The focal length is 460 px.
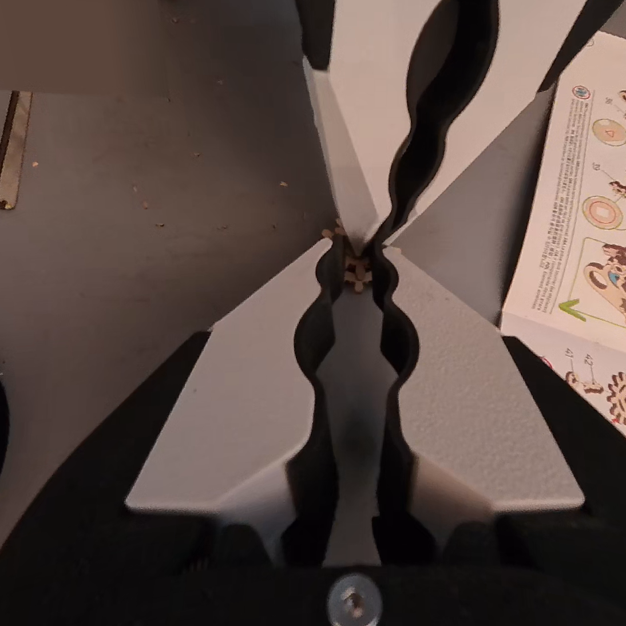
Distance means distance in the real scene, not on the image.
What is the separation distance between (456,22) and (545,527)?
12.1cm

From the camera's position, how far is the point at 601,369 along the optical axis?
147 mm

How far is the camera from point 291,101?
186 mm

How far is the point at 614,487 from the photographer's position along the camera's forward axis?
0.207ft

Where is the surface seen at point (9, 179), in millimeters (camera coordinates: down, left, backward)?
(-48, 105, -172)

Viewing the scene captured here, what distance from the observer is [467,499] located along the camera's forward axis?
6.5cm

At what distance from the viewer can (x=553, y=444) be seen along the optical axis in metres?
0.070

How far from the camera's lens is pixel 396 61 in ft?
0.313

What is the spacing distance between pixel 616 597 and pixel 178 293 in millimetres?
142

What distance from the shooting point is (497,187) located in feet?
0.564

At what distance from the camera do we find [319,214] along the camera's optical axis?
0.558 feet

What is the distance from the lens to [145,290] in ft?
0.536

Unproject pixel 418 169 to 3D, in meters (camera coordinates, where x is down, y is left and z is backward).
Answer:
(-0.041, -0.031, -0.126)

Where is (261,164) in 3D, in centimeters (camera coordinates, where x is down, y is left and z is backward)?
(-5.8, 1.9, -17.7)
